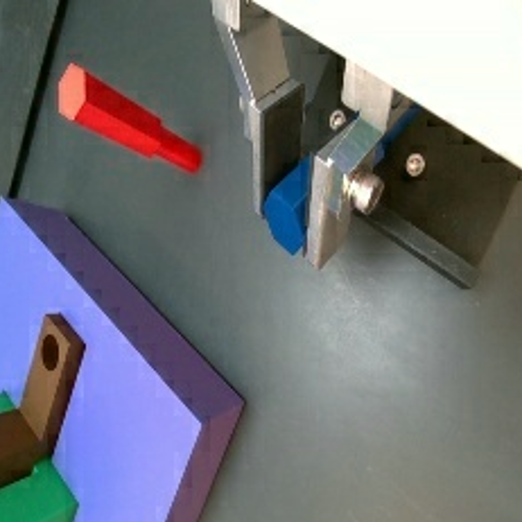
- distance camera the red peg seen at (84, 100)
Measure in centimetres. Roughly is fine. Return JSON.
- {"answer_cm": 18}
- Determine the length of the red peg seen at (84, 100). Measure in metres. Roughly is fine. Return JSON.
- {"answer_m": 0.10}
